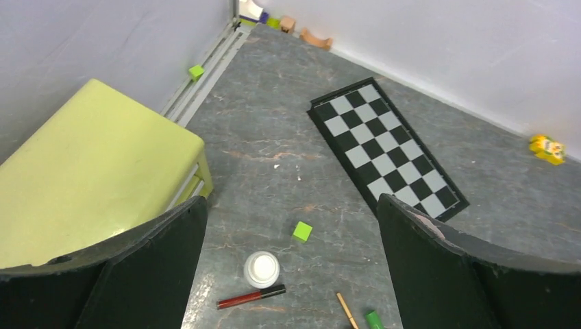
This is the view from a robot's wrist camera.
I'd like to know which is nearer the camera: the upright white bottle at pixel 262,269 or the red pencil at pixel 251,297.
Answer: upright white bottle
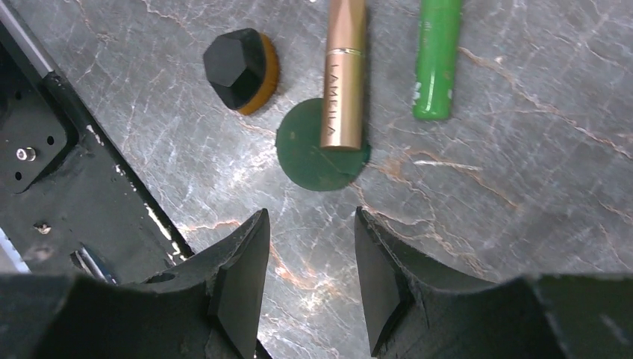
I'd like to know which is nearer the camera: the dark green disc at pixel 307,161 or the black brush at pixel 239,69.
Answer: black brush
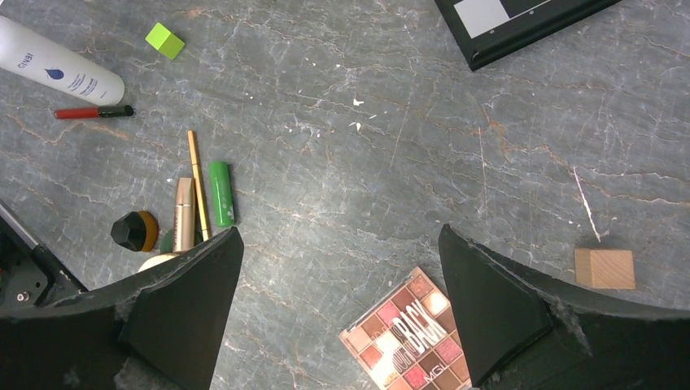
I'd like to know which is nearer the camera: the wooden cube at pixel 604,269 or the bronze tube at pixel 185,213.
Answer: wooden cube
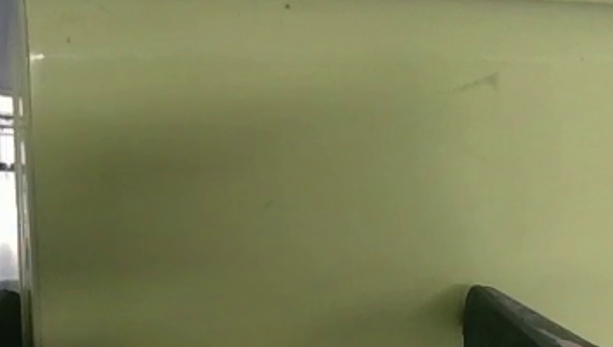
I'd like to know which is nearer the camera: the surface at 594,333 or the surface at 162,108.
Answer: surface at 162,108
